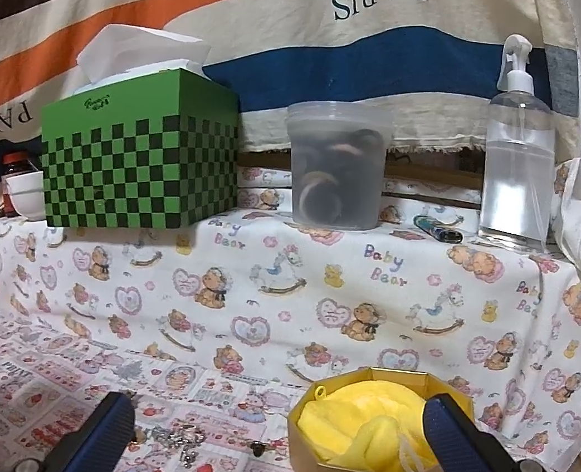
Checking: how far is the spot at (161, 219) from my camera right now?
26.3 cm or so.
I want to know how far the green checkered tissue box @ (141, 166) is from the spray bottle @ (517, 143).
Looks like 32.3 cm.
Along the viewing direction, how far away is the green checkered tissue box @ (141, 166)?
Depth: 25.6 cm.
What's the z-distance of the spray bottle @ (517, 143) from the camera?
Somewhere near 25.1 cm.
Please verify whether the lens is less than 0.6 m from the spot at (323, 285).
yes
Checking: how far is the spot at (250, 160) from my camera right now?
The depth is 39.1 cm.
